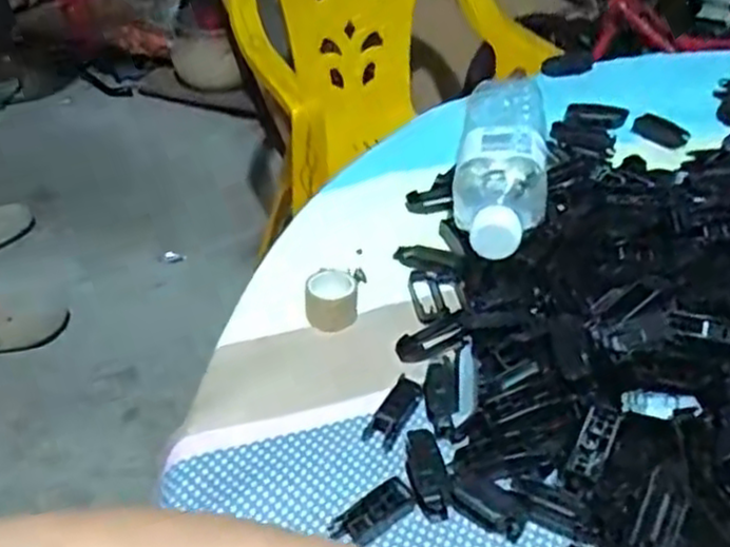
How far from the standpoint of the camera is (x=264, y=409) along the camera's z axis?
440mm

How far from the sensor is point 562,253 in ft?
1.688

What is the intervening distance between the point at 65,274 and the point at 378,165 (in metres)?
1.326

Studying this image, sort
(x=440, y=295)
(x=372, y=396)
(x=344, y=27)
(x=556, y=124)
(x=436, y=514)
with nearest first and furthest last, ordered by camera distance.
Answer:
(x=436, y=514) < (x=372, y=396) < (x=440, y=295) < (x=556, y=124) < (x=344, y=27)

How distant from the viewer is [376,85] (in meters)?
1.744

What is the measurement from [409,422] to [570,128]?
394 mm

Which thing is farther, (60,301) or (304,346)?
(60,301)

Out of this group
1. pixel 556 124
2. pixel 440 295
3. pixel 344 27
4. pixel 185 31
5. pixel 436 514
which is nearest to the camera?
pixel 436 514

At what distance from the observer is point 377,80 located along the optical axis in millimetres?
1739

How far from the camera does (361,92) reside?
172.6cm

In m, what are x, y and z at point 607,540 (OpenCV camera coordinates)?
(0.115, 0.127, 0.366)

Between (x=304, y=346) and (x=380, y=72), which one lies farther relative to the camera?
(x=380, y=72)

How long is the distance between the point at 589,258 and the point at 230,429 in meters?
0.253

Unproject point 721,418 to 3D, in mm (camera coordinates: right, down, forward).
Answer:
(170, 70, 373)

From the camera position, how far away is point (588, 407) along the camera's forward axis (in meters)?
0.406

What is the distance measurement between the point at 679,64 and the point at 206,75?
2.077 m

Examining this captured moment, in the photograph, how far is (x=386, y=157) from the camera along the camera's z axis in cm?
66.5

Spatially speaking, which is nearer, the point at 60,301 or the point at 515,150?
the point at 515,150

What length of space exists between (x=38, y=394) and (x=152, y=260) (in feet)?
1.543

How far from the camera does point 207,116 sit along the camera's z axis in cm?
217.6

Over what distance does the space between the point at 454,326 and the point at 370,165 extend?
0.226 metres

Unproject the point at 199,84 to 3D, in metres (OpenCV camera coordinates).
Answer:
(-0.577, -0.658, 2.684)

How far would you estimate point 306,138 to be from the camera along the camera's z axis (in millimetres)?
1312
